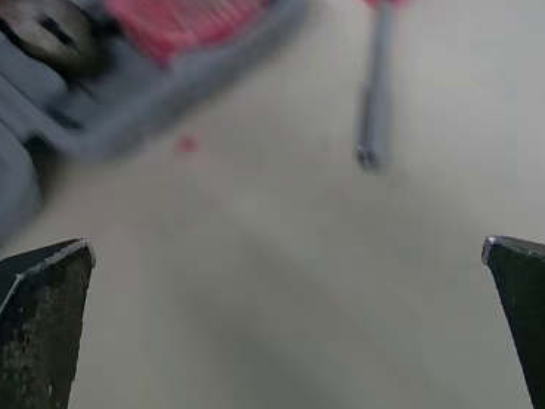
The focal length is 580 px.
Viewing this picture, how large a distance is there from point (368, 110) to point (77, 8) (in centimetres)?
11.8

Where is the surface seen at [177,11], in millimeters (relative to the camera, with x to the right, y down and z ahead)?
(-36, -74, 221)

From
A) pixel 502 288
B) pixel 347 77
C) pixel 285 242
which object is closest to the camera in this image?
pixel 502 288

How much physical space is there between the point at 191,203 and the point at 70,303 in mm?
108

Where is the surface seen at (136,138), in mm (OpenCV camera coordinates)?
(-48, -23, 202)

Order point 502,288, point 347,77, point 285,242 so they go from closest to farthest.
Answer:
point 502,288
point 285,242
point 347,77

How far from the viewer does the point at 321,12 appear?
243mm

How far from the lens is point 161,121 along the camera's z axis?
20.7cm

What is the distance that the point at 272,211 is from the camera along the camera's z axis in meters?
0.20

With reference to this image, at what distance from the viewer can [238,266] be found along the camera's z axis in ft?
0.60

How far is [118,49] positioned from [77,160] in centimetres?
5.1

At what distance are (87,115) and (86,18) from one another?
4.4cm

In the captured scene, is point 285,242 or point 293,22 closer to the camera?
point 285,242

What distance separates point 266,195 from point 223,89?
49mm

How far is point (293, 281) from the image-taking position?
0.18 metres

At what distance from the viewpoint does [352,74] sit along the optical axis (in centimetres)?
22.6

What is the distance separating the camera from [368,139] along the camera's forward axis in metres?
0.21

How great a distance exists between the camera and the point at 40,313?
7.4 cm

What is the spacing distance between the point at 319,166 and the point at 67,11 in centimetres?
11.4

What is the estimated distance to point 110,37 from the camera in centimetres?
22.2

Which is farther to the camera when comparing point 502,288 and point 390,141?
point 390,141

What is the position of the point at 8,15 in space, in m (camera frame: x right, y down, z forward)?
(-0.102, -0.073, 0.220)
